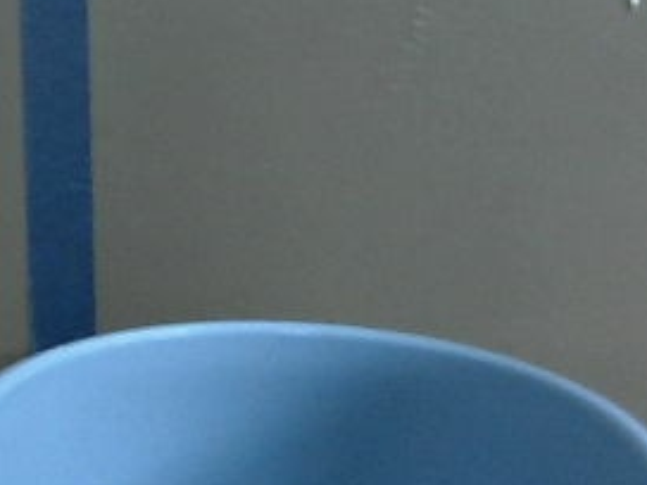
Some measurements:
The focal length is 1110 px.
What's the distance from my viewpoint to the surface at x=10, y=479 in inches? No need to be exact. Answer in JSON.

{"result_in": 5}

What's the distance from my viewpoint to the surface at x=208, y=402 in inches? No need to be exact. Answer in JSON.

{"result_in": 6}

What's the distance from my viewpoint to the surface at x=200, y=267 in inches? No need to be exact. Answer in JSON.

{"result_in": 7}

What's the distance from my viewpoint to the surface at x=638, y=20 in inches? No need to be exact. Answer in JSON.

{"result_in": 7}

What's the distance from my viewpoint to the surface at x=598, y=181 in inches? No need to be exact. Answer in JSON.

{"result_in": 7}

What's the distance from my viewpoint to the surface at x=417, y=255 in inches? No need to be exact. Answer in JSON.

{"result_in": 7}

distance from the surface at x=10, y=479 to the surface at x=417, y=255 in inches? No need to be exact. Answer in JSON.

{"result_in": 3}

